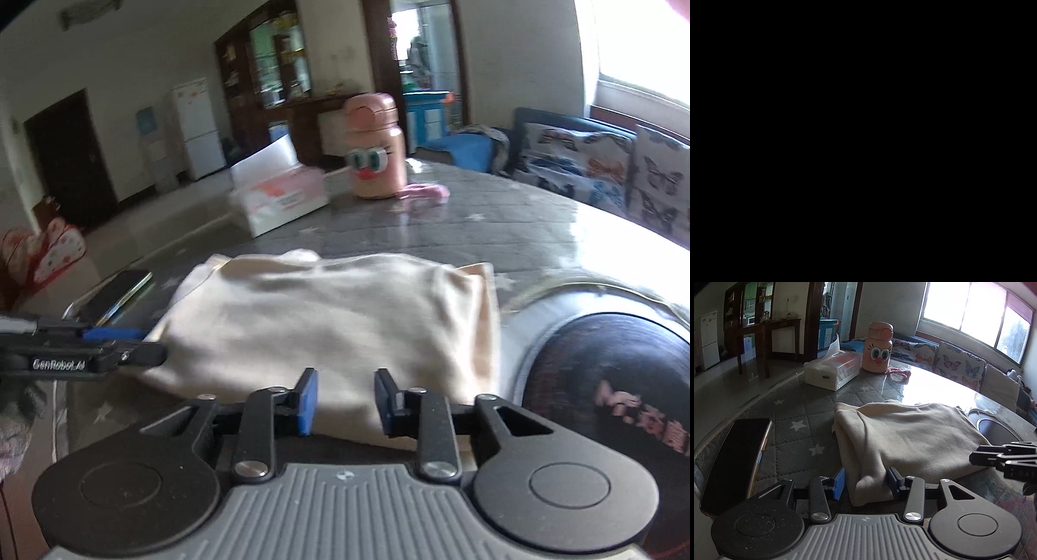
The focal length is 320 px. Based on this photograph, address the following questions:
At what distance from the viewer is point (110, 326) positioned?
11.63 inches

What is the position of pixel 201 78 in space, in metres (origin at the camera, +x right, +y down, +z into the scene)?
(-1.966, -3.067, 3.359)

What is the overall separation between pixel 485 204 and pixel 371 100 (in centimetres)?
20.9

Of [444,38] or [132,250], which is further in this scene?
[444,38]

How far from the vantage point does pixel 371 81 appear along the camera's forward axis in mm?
2144

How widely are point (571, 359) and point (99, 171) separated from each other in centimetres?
505.0

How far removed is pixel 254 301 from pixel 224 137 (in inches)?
185.84

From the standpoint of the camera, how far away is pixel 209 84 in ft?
11.71

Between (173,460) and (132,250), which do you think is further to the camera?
(132,250)

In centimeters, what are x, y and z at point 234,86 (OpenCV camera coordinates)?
(-156.8, -302.8, 366.8)

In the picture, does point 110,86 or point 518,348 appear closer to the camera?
point 518,348

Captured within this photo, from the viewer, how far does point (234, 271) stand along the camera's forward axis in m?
0.29

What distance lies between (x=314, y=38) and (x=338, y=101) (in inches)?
33.85

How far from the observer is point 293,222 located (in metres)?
0.42

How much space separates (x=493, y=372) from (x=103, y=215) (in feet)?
16.44

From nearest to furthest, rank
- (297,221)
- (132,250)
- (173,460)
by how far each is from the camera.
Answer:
(173,460)
(297,221)
(132,250)

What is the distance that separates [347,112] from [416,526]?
1.488 feet

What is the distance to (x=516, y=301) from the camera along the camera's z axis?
241 millimetres

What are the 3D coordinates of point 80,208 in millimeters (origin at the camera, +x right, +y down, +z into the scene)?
(-3684, -1260, 3239)

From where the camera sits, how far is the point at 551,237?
1.027ft

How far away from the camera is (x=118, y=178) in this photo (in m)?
3.47

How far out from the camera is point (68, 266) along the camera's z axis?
8.102 feet

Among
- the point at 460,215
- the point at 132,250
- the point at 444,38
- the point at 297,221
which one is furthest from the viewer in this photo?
the point at 444,38
